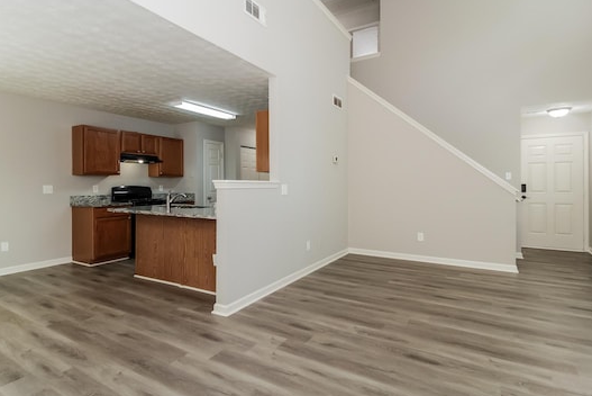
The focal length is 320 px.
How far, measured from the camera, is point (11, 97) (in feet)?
14.3

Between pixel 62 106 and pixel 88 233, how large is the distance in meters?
2.09

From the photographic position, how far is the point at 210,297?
3609 mm

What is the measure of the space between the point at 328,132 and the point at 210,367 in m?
3.84

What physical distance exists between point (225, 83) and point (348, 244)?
3.52 meters

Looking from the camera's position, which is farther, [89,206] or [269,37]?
[89,206]

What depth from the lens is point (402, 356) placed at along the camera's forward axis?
7.98 feet

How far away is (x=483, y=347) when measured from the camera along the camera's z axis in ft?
8.51

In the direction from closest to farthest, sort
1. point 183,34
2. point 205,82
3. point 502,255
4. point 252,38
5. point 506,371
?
point 506,371, point 183,34, point 252,38, point 205,82, point 502,255

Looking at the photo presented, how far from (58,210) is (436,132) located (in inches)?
265

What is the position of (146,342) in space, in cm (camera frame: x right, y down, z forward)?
(-119, 115, 251)

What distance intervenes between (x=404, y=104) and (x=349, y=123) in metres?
1.42

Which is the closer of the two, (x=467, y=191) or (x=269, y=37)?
(x=269, y=37)

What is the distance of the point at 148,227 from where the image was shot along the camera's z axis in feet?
13.9

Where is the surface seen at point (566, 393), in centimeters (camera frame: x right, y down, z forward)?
(160, 116, 205)

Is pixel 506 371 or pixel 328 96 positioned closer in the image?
pixel 506 371

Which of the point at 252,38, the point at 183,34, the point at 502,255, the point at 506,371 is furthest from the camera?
the point at 502,255

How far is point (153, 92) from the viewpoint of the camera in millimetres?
4467

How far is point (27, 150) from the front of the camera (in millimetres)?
4568

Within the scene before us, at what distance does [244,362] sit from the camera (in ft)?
7.47

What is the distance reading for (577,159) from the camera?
20.7ft

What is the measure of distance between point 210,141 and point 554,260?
6.87 meters

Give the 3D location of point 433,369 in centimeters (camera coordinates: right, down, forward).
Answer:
(92, 115, 226)
